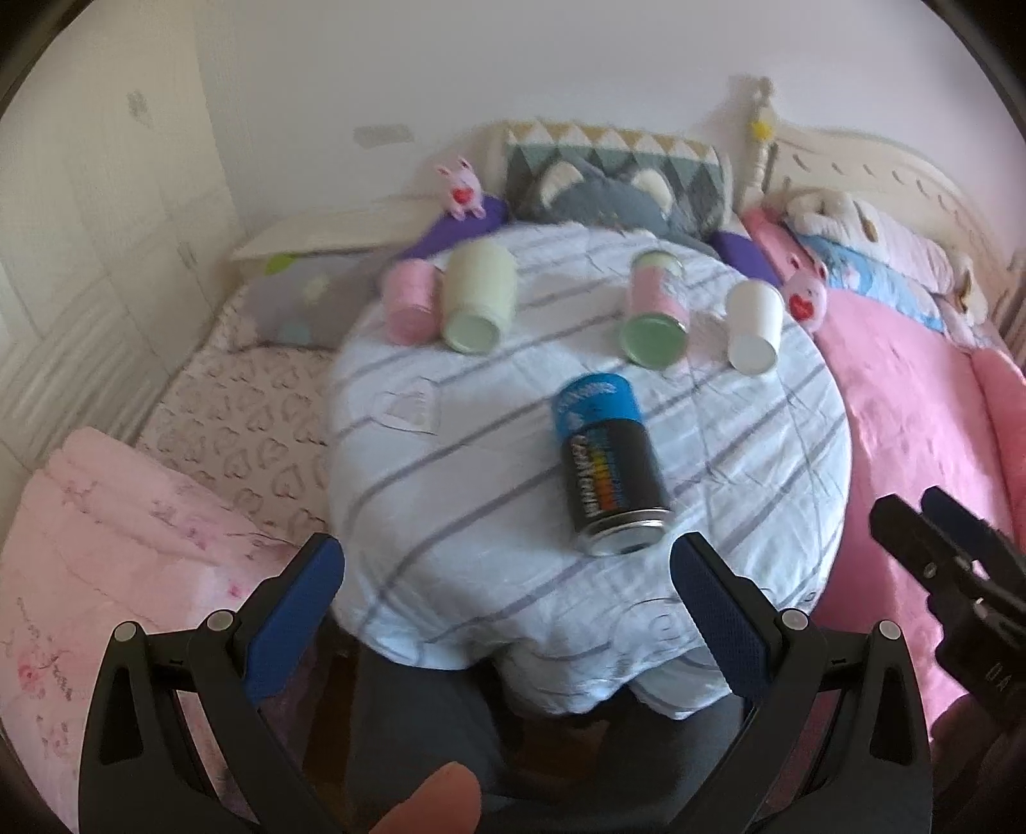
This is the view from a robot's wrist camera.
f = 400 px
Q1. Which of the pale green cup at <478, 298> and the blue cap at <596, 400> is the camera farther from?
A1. The pale green cup

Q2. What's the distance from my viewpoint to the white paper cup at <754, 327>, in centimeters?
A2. Approximately 31.9cm

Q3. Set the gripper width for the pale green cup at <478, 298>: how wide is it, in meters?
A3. Approximately 0.074m

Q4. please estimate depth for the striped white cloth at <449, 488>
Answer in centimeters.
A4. Approximately 28.4cm

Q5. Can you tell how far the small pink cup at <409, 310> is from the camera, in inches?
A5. Approximately 14.0in

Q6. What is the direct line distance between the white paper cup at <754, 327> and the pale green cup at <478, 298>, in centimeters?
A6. Approximately 26.6cm

